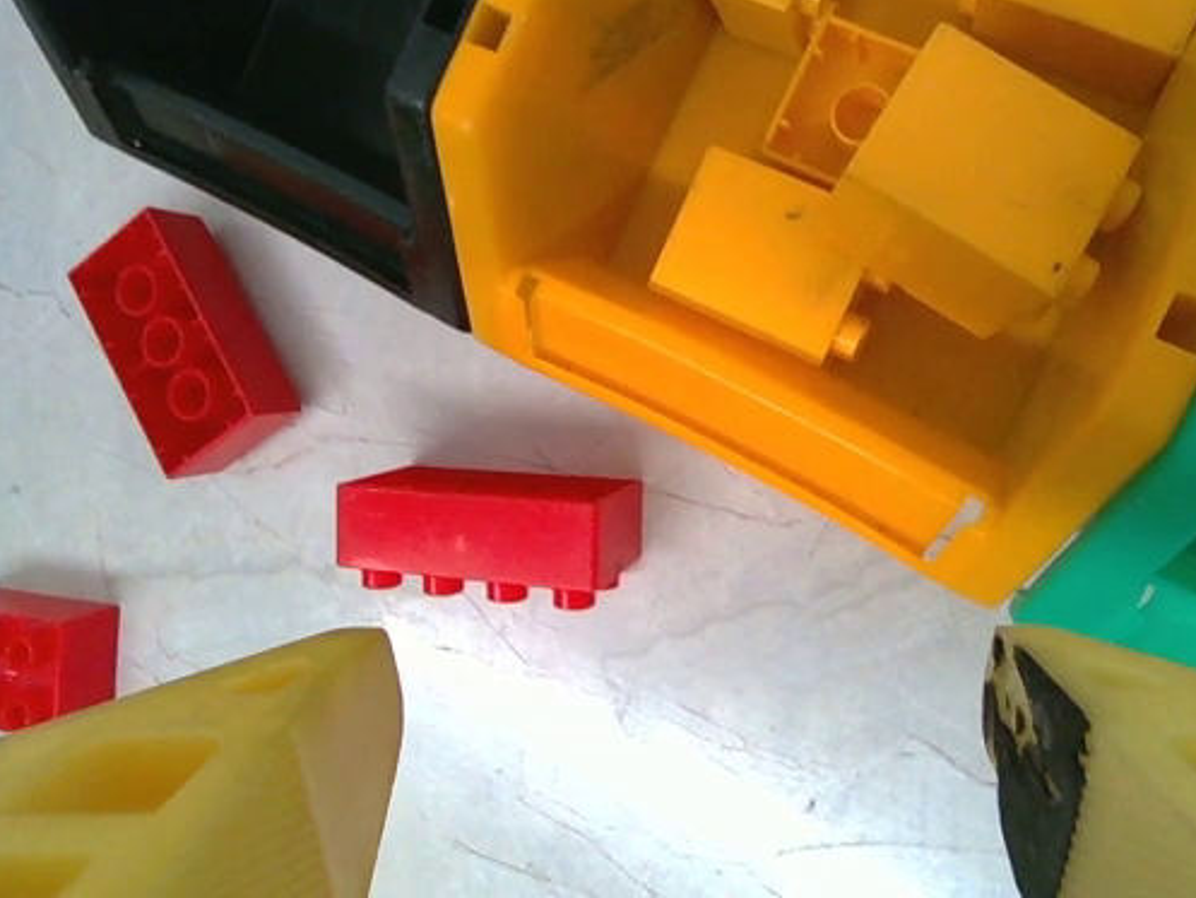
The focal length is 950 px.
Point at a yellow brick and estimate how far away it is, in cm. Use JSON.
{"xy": [983, 181], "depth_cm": 15.1}
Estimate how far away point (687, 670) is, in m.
0.223
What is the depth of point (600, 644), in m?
0.229
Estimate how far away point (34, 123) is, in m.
0.284
